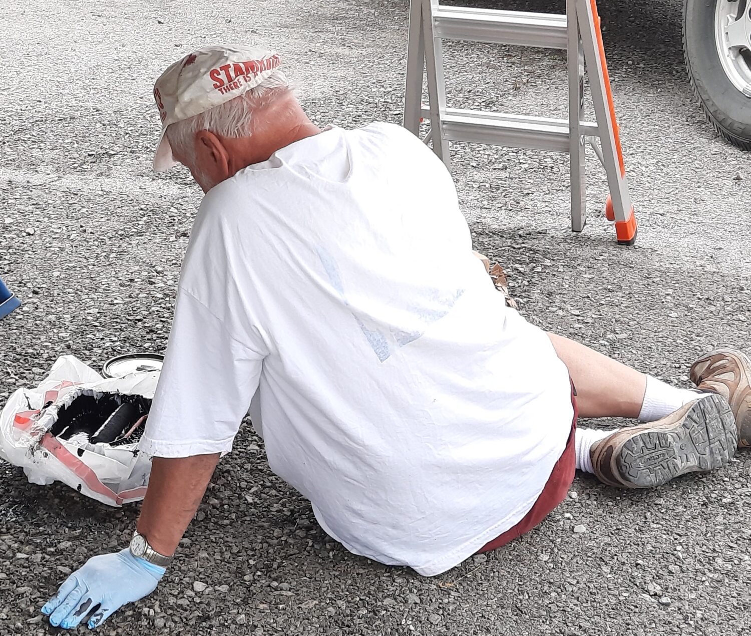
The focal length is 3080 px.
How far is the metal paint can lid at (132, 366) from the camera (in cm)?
527.6
